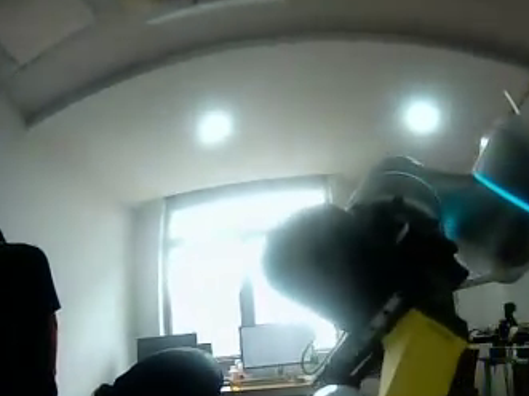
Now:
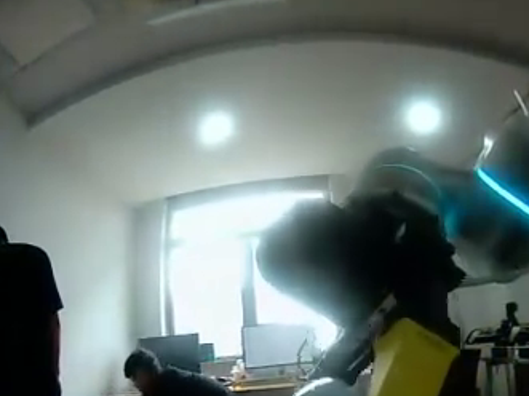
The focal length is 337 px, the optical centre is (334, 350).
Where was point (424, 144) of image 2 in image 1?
[423, 144]
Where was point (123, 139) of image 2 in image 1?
[122, 139]
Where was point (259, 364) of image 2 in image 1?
[257, 364]
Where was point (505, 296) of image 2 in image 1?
[504, 296]
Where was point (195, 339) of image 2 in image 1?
[193, 339]
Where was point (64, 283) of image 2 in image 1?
[62, 283]
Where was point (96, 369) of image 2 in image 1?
[95, 369]
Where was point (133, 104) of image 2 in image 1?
[132, 104]
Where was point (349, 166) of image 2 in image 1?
[348, 166]
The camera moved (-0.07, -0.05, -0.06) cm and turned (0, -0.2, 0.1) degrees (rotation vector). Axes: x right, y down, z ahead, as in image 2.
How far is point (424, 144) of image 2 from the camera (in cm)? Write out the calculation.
Same point in image 1: (423, 144)
Lens distortion: too large to triangulate
Depth by eye: about 230.4 cm
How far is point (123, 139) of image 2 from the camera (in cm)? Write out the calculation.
Same point in image 1: (122, 139)
Lens distortion: too large to triangulate
Depth by eye: about 163.2 cm
